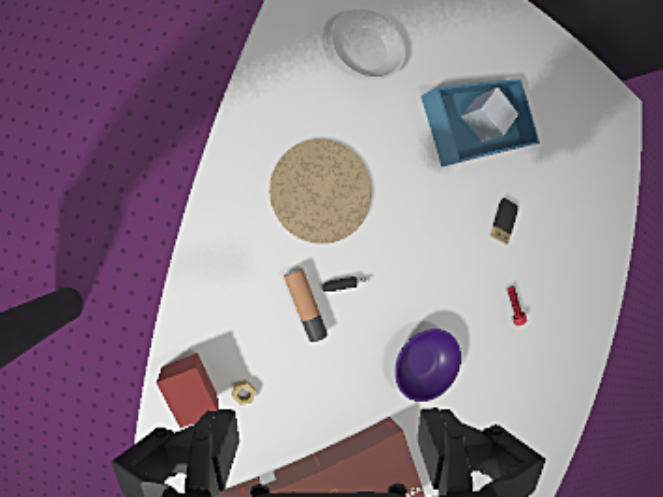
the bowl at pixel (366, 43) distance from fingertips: 352 mm
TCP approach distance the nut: 182 mm
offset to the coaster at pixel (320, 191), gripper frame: left by 6 mm, up by 80 mm, forward by 229 mm
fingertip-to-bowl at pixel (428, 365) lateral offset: right by 106 mm
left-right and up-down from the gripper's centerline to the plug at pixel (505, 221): right by 197 mm, up by 49 mm
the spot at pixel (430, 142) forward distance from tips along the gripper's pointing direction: 273 mm
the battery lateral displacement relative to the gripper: left by 19 mm
